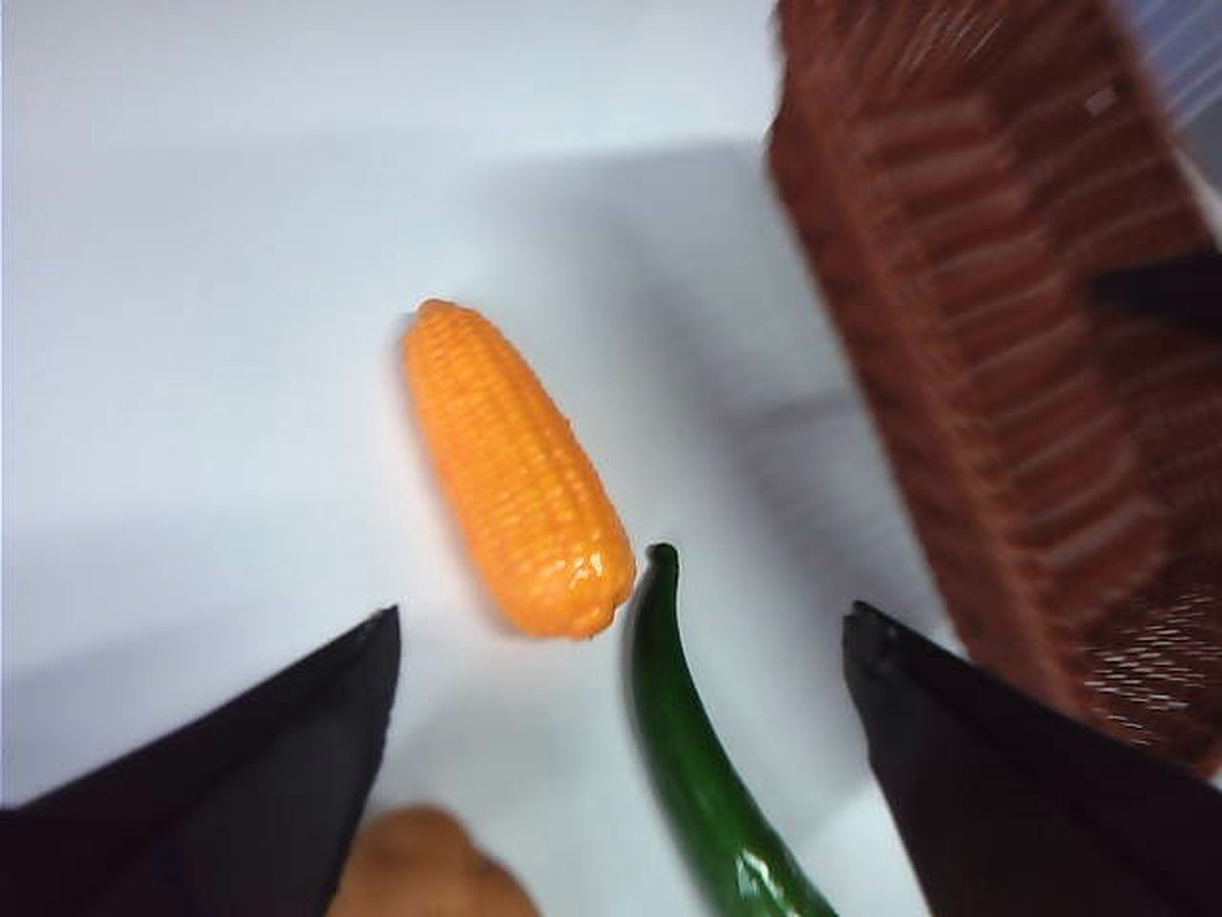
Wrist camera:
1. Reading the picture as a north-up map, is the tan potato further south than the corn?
Yes
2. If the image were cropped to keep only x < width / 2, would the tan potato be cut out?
No
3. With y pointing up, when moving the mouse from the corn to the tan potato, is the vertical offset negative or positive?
Negative
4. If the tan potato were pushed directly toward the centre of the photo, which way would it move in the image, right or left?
Right
